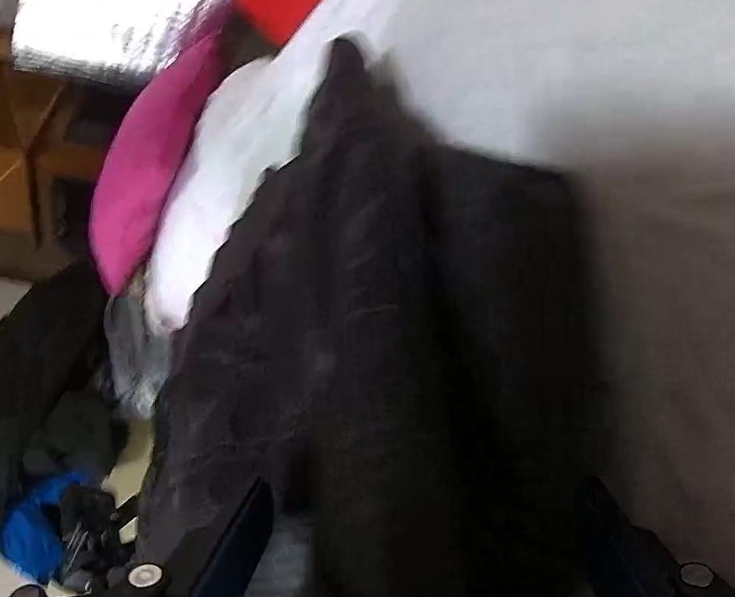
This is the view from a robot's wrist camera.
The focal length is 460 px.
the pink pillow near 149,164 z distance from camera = 618 millimeters
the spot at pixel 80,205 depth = 1015 millimeters
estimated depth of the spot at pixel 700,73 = 90 millimeters
